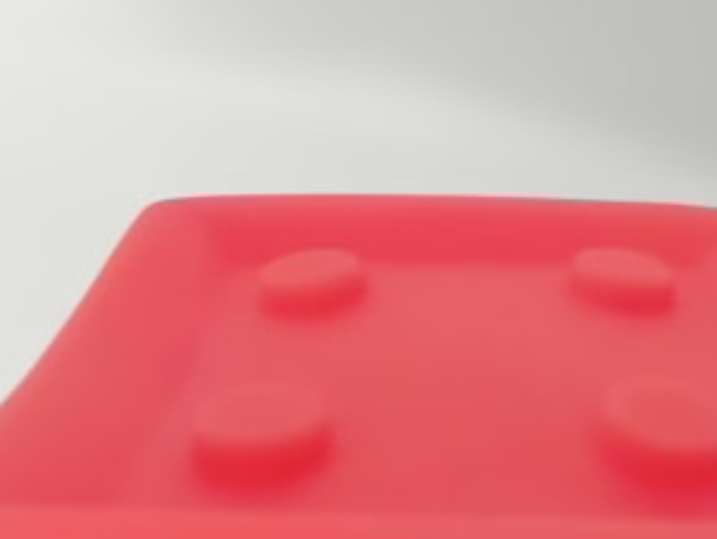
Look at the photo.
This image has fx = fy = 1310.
Q: depth of pixel x=374, y=299
Answer in cm. Tell me briefly.
A: From the viewpoint of this photo, pixel x=374, y=299 is 9.2 cm away.
Q: does pixel x=511, y=244 sit closer to the lens than pixel x=588, y=459 does
A: no
Q: Depth-wise, pixel x=562, y=221 or pixel x=278, y=89: which comes first? Tell me briefly.
A: Out of pixel x=562, y=221 and pixel x=278, y=89, closest to the camera is pixel x=562, y=221.
Q: Distance of pixel x=570, y=304 from the lens? Answer in cm. Tell me briefly.
A: In this image, the depth of pixel x=570, y=304 is roughly 9.1 cm.
Q: what is distance of pixel x=63, y=283 to the camera
Answer in cm. Tell me briefly.
A: Pixel x=63, y=283 lies at roughly 29.6 cm from the camera.
